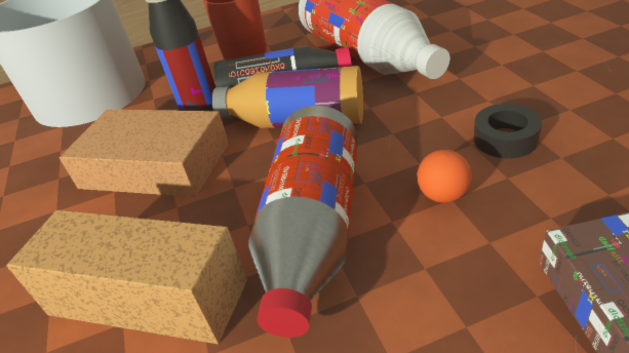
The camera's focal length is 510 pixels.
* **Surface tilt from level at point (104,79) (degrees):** 89
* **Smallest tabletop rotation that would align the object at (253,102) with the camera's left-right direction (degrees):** 8
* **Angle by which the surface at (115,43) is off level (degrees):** 90
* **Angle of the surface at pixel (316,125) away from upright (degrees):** 80
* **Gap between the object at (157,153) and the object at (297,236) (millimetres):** 71
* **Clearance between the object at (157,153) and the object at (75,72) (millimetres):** 61
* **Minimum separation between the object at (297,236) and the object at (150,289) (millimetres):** 10
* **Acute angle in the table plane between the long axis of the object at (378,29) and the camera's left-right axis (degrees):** 59
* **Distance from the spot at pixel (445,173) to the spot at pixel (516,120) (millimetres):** 119
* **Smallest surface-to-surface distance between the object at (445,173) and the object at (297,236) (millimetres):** 47
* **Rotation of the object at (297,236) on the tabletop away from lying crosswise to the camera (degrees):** 83
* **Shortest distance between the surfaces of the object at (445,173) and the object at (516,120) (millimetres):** 43
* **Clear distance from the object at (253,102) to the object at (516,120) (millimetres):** 101
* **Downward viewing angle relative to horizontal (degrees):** 39
